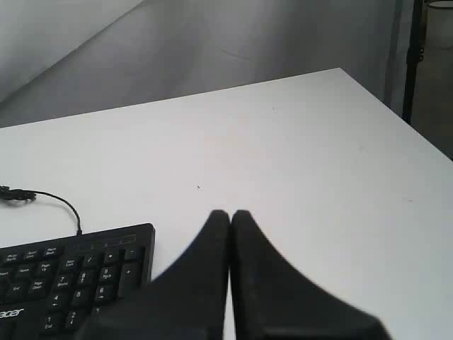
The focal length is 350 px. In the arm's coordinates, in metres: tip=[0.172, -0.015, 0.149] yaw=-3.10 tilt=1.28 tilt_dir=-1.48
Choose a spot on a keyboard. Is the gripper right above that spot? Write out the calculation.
Keyboard: at (57, 281)
Where the gripper would land: below the image
Error right in the image ~ -0.172 m
Error up in the image ~ 0.105 m
Image right, in the arm's axes = (cos(yaw), sin(yaw)) = (cos(-3.10), sin(-3.10)) = (-0.999, -0.042)
Image up, in the arm's axes = (-sin(yaw), cos(yaw)) = (0.042, -0.999)
Move = error right * image right + error up * image up = -0.172 * (-0.999, -0.042) + 0.105 * (0.042, -0.999) = (0.176, -0.098) m
Target = tip + move = (0.172, -0.015) + (0.176, -0.098) = (0.348, -0.113) m
Length of the move = sqrt(0.176**2 + (-0.098)**2) = 0.201 m
Lined up (within 0.02 m)? 0.201 >= 0.02, so no
